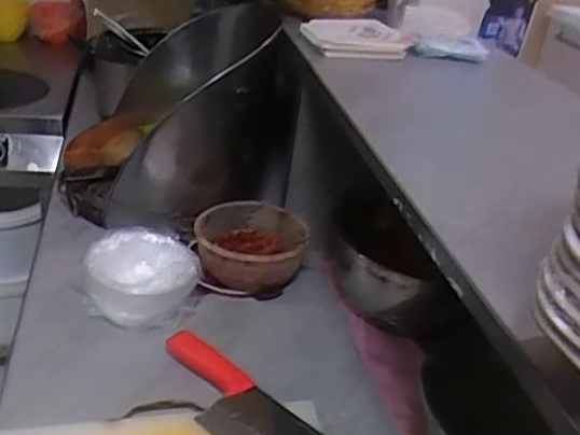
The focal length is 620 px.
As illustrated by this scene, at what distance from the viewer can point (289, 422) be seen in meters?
0.71

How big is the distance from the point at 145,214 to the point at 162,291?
0.24 metres

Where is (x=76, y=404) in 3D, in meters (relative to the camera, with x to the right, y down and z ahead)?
(-0.249, 0.218, 0.722)

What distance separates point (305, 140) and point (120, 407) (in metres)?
0.46

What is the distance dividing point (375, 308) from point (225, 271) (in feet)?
0.73

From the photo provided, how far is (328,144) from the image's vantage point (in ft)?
2.92

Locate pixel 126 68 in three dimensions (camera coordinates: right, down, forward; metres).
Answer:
(-0.287, -0.263, 1.090)

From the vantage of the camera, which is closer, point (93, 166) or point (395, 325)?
point (395, 325)

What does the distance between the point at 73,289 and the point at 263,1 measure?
1.738 feet

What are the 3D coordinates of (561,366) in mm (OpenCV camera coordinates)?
(164, 90, 375)

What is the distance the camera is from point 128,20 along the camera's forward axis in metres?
1.30

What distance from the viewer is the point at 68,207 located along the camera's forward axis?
1.00 metres

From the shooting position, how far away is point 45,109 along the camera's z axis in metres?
1.22

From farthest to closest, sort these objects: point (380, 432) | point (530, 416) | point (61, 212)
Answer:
point (61, 212), point (380, 432), point (530, 416)

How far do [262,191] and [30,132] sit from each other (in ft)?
1.47

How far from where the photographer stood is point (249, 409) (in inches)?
28.45

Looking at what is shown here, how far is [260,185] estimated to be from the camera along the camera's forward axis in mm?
1127

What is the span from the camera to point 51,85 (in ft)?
4.30

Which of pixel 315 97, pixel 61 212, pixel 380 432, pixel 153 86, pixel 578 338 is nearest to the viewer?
pixel 578 338

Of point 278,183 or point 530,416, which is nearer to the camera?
point 530,416

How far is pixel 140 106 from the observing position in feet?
3.75

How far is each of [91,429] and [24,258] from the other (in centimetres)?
73.7
